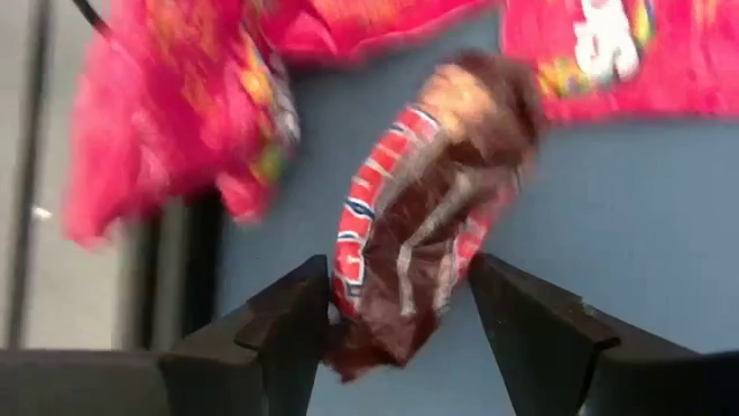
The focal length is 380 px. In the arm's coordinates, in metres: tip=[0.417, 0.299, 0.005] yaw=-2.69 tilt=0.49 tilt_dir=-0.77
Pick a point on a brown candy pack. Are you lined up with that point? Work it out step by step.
Brown candy pack: pixel (434, 180)
Going straight down, the gripper lands at: (407, 277)
Error right in the picture: about 0.008 m
Error up in the picture: about 0.024 m
Picture right, in the arm's axes = (cos(yaw), sin(yaw)) = (cos(-2.69), sin(-2.69)) = (-0.900, -0.436)
Picture up, in the arm's axes = (-sin(yaw), cos(yaw)) = (0.436, -0.900)
Move = error right * picture right + error up * picture up = 0.008 * (-0.900, -0.436) + 0.024 * (0.436, -0.900) = (0.003, -0.025) m
Target = tip + move = (0.417, 0.299) + (0.003, -0.025) = (0.420, 0.274) m
Length of the move = sqrt(0.003^2 + (-0.025)^2) = 0.025 m
Lined up (within 0.02 m)? 0.025 >= 0.02, so no
